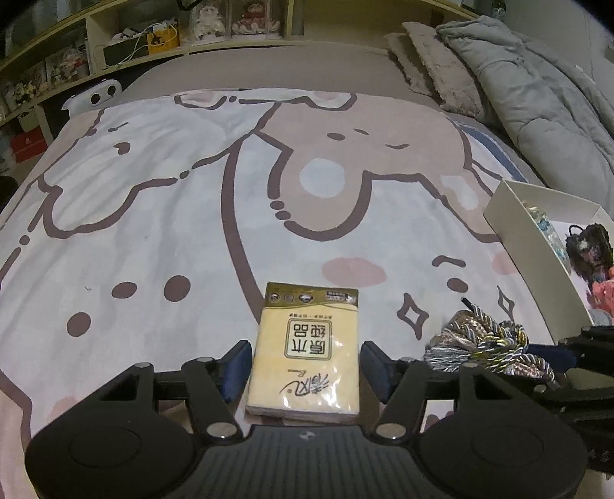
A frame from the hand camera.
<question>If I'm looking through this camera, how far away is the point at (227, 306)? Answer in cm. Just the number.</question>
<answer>17.7</answer>
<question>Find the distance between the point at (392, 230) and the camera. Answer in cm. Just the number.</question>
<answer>23.7</answer>
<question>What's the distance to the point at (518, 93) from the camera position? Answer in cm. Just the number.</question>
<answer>39.9</answer>
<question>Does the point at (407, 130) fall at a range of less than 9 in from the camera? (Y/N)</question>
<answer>N</answer>
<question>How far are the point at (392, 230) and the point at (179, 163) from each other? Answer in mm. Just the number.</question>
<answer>227</answer>
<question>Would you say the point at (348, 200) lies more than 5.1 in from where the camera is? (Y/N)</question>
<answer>Y</answer>
